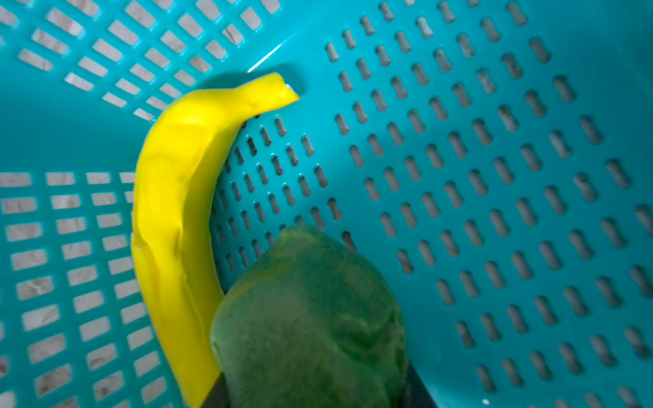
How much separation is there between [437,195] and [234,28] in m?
0.108

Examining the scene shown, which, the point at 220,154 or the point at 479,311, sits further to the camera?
the point at 220,154

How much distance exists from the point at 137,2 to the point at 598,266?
0.178 metres

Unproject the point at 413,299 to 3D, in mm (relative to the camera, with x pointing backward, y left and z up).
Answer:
(-104, -34, -36)

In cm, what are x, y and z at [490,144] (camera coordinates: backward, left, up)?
(-9.5, -5.9, 2.0)

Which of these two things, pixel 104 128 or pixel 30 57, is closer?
pixel 30 57

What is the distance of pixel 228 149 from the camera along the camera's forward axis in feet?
0.401

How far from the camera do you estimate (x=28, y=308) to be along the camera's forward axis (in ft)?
0.297

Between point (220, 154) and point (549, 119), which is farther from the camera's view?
point (220, 154)

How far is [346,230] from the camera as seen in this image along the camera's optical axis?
113 mm

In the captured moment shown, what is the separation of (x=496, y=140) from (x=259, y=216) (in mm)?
104

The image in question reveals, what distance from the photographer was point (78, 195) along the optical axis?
113mm

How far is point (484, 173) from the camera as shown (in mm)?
96

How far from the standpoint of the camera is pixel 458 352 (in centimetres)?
9.9

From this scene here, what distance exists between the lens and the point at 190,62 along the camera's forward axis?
11.6 cm

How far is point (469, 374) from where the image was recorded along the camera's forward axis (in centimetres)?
9.8

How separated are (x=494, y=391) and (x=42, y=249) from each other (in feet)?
0.593

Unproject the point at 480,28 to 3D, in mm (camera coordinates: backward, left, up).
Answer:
(-94, -56, 61)

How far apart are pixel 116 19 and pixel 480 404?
0.616ft

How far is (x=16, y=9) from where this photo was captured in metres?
0.076
